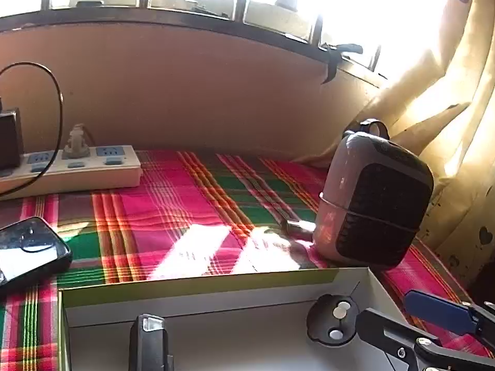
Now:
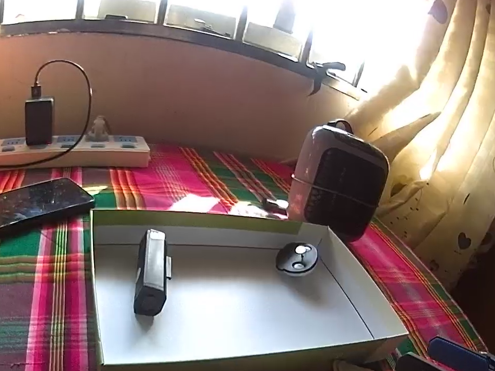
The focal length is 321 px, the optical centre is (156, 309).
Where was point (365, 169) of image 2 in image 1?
[408, 187]
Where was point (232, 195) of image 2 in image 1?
[245, 218]
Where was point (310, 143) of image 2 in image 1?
[345, 156]
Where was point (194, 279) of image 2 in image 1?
[205, 368]
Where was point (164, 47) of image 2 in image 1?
[150, 35]
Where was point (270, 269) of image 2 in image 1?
[301, 336]
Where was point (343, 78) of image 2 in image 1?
[359, 61]
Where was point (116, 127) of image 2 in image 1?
[99, 134]
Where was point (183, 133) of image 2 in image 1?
[180, 134]
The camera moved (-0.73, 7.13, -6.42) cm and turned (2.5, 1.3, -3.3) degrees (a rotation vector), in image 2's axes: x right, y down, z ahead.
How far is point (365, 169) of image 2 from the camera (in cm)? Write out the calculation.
Match in image 1: (408, 187)
Lens distortion: too large to triangulate
Depth ≈ 27.8 cm
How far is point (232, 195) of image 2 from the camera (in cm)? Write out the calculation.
Match in image 1: (245, 218)
Lens distortion: too large to triangulate
Depth ≈ 38.9 cm
